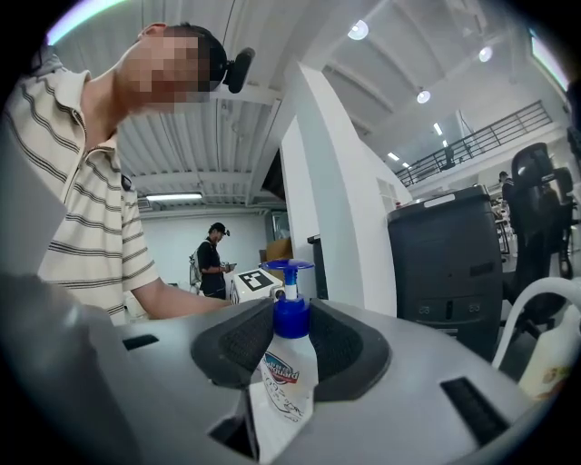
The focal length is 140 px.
the spot at pixel (x=341, y=115) z distance from camera - 0.62 metres
the spot at pixel (x=192, y=232) farther than the spot at pixel (x=307, y=311) by - 3.20 metres
estimated depth of the spot at pixel (x=194, y=206) - 3.33 metres
the spot at pixel (x=256, y=192) depth estimate - 3.02 metres
